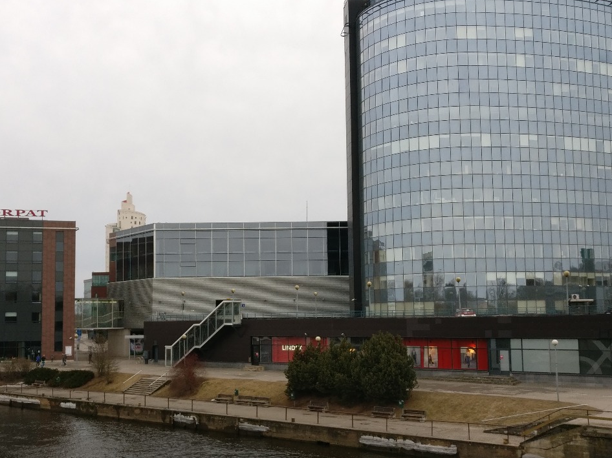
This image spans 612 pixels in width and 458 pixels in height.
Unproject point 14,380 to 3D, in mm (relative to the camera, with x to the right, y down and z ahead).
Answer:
(-35989, 18705, 71550)

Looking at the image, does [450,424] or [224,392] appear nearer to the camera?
[450,424]

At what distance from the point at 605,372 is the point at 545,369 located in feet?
16.2

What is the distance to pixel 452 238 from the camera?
80822 mm

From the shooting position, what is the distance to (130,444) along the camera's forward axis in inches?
1639

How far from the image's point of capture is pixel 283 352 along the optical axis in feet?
227

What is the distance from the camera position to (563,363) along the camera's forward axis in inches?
2127

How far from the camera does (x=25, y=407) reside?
5983 centimetres

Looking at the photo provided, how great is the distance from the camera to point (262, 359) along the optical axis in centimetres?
6988

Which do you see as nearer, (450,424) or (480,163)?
(450,424)

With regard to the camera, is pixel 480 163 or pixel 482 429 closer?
pixel 482 429

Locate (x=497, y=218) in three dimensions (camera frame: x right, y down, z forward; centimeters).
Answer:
(2515, -129, 8156)

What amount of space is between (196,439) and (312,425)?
880 centimetres

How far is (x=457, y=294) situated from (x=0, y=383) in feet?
193

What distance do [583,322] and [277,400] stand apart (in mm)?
27295

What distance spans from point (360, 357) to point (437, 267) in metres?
34.7

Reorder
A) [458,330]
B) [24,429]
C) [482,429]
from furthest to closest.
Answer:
[458,330]
[24,429]
[482,429]

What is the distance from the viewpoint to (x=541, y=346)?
55.5 m

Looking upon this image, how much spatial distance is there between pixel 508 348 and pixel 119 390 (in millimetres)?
39148

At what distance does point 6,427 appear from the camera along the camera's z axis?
49190 mm

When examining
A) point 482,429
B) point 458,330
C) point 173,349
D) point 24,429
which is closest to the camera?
point 482,429

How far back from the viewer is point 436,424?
4208 centimetres

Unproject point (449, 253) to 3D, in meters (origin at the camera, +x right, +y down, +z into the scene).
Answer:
(18.74, 3.37, 80.66)
